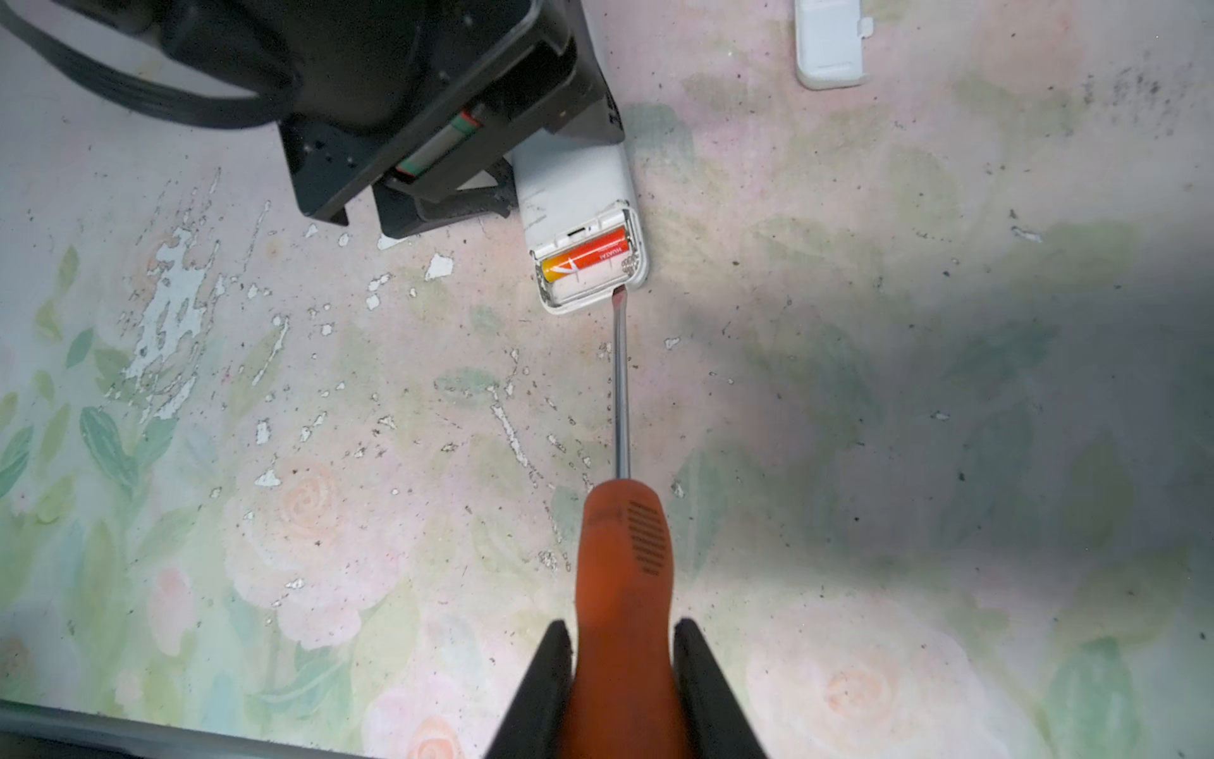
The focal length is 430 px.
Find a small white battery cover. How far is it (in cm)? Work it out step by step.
Pixel: (830, 46)
Opposite edges: (796, 44), (860, 44)
Apparent size = 860 - 796 = 64 px
Real size ≈ 2.8 cm
Depth = focal length × real size / apparent size = 430 × 2.8 / 64 = 18.8 cm
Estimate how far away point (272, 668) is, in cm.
21.9
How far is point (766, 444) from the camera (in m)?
0.186
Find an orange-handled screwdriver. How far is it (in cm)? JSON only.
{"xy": [625, 546], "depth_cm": 8.5}
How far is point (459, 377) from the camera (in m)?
0.217
